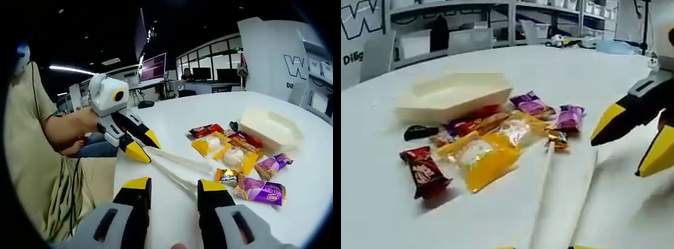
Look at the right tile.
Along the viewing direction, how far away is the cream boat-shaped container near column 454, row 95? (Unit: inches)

Roughly 15.6 in

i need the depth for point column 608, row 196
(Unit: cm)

Roughly 14.9 cm

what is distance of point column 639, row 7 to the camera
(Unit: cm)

Roughly 142.5 cm

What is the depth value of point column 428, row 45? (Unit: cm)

Roughly 213.2 cm

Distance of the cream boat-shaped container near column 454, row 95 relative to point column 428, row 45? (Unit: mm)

Roughly 2103 mm

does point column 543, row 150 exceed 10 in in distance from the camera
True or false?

False

